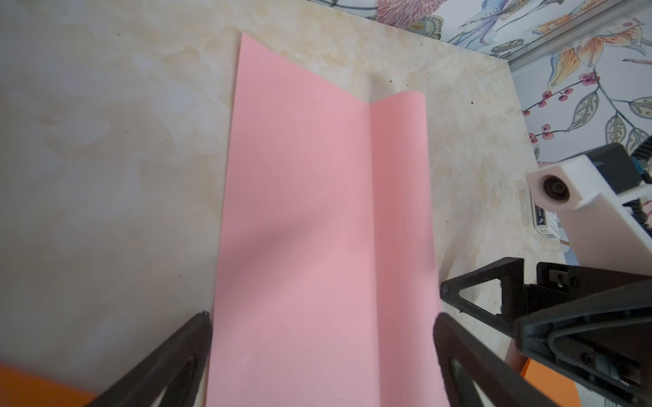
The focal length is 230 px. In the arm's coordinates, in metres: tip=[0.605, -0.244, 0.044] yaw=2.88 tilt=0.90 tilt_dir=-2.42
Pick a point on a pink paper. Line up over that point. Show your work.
Pink paper: pixel (327, 291)
Spot straight below the gripper: (291, 314)
Gap right in the picture ≈ 0.023 m
Gap up in the picture ≈ 0.008 m
Picture right, in the arm's axes = (cos(yaw), sin(yaw)) = (cos(2.88), sin(2.88)) = (-0.966, 0.259)
Picture up, in the arm's axes = (-sin(yaw), cos(yaw)) = (-0.259, -0.966)
Move = gap right · picture right + gap up · picture up = 0.023 · (-0.966, 0.259) + 0.008 · (-0.259, -0.966) = (-0.024, -0.002) m
Target = tip + move = (0.605, -0.244) + (-0.024, -0.002) = (0.581, -0.246) m
Length of the move = √((-0.024)² + (-0.002)²) = 0.024 m
Lined up to begin with (within 0.02 m)? 0.024 ≥ 0.02, so no
